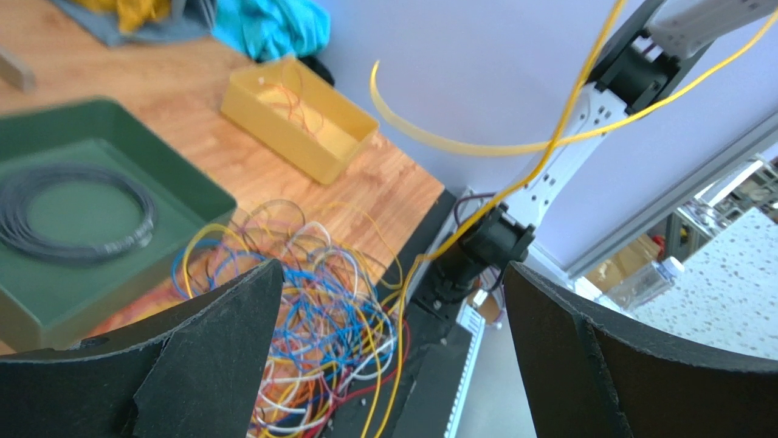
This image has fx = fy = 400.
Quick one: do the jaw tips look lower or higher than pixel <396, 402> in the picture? higher
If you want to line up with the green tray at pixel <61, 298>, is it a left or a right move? left
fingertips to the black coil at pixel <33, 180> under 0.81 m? yep
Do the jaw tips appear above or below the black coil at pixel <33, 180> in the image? below
